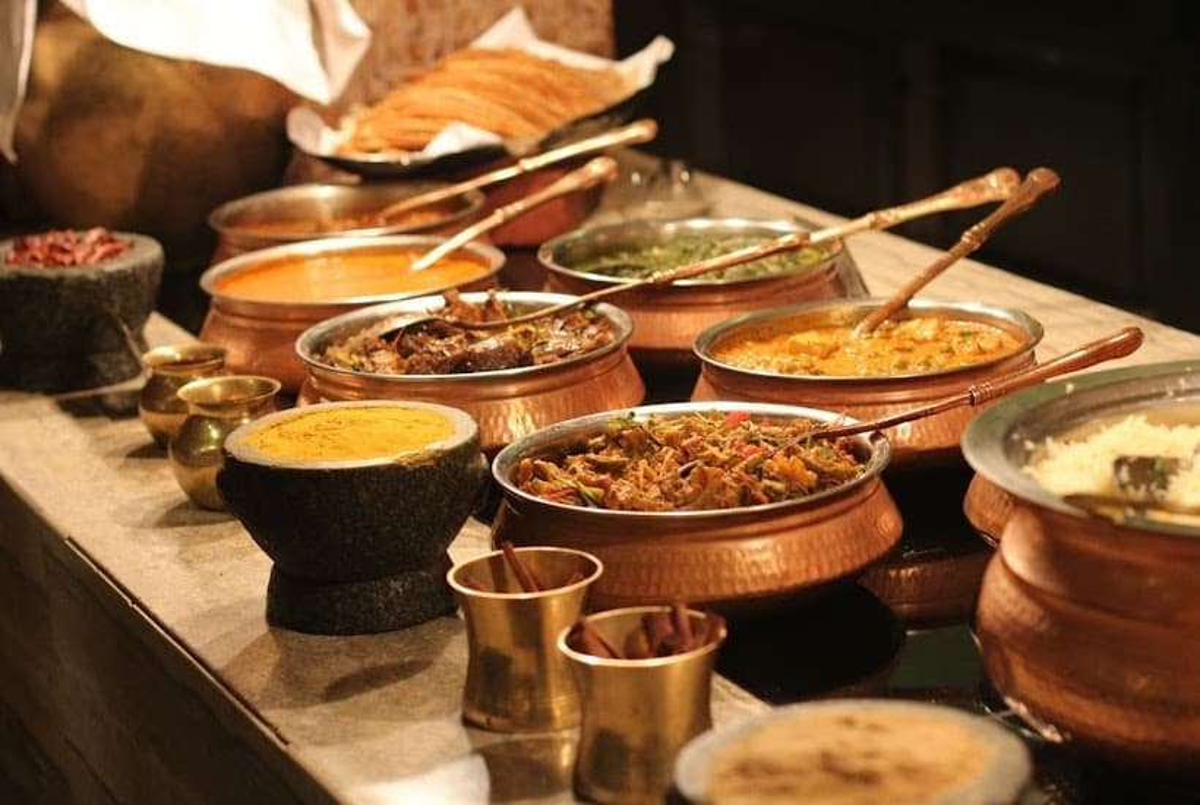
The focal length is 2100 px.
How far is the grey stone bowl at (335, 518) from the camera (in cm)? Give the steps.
Edges: (216, 482), (487, 482)
Real span ≈ 29.1 cm
Span in pixels = 487 − 216 = 271 px
Depth = focal length × real span ÷ span in pixels = 2100 × 29.1 ÷ 271 = 225.5 cm
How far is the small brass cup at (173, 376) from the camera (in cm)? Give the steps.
Edges: (222, 347), (151, 437)
Real span ≈ 16.7 cm
Span in pixels = √((222 − 151)² + (437 − 347)²) = 115 px
Depth = focal length × real span ÷ span in pixels = 2100 × 16.7 ÷ 115 = 305.0 cm
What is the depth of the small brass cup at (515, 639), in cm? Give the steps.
Edges: (525, 547), (525, 733)
Real span ≈ 17.6 cm
Span in pixels = 733 − 547 = 186 px
Depth = focal length × real span ÷ span in pixels = 2100 × 17.6 ÷ 186 = 198.7 cm
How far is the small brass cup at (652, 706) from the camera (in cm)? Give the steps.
Edges: (642, 606), (642, 804)
Real span ≈ 16.6 cm
Span in pixels = 804 − 606 = 198 px
Depth = focal length × real span ÷ span in pixels = 2100 × 16.6 ÷ 198 = 176.1 cm
